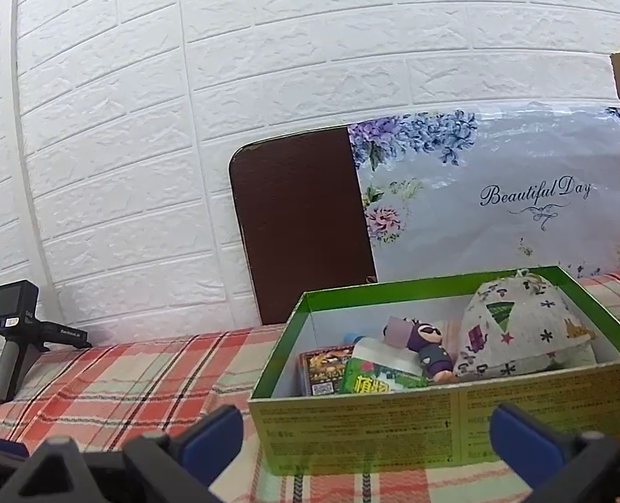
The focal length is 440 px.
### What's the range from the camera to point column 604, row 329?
The range from the camera to point column 604, row 329 is 285 mm.

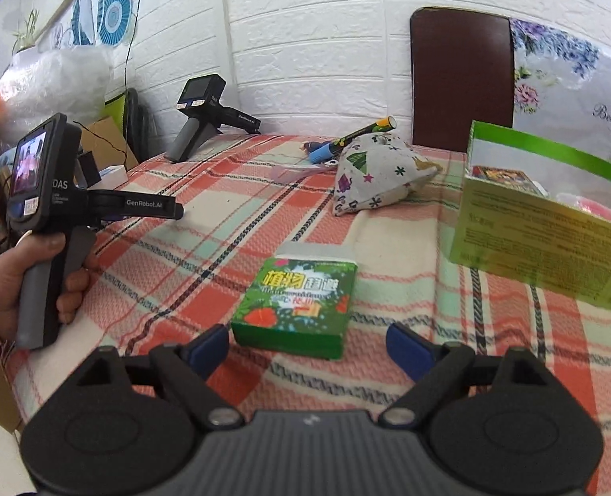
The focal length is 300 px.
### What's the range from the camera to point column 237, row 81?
The range from the camera to point column 237, row 81 is 547 mm.

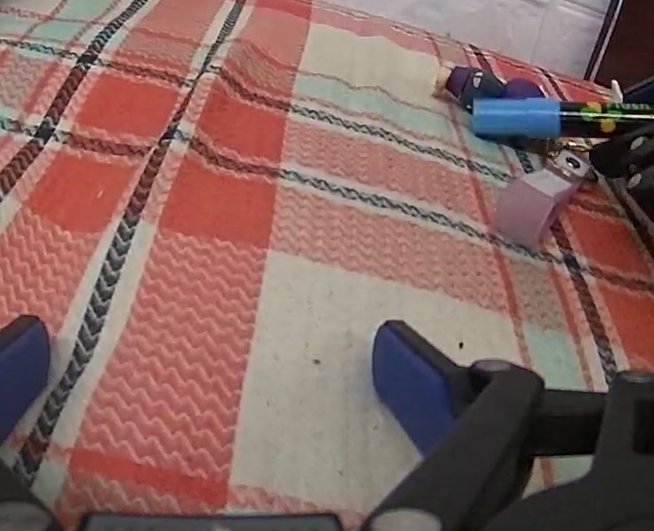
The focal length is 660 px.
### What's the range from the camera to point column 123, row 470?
The range from the camera to point column 123, row 470 is 122 mm.

